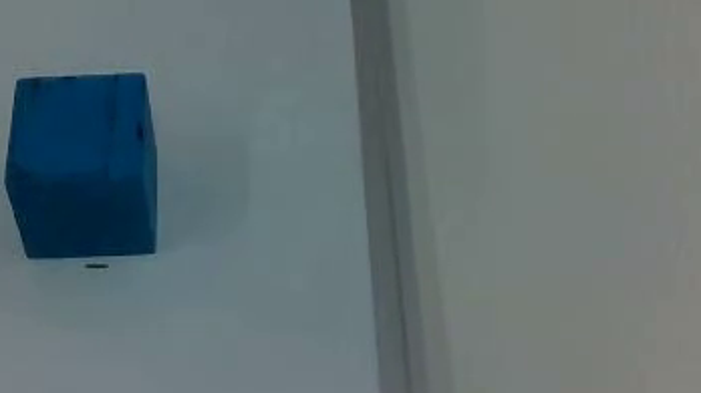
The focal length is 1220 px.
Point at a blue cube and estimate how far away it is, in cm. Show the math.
Pixel: (83, 154)
Edges: (81, 77), (81, 256)
Size in the image = 256 - 77 = 179 px
Actual size ≈ 6.7 cm
Distance = focal length * actual size / size in the image = 1220 * 6.7 / 179 = 45.7 cm
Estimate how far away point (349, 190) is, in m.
0.48
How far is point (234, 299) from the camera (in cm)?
44.8
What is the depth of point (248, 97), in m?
0.51
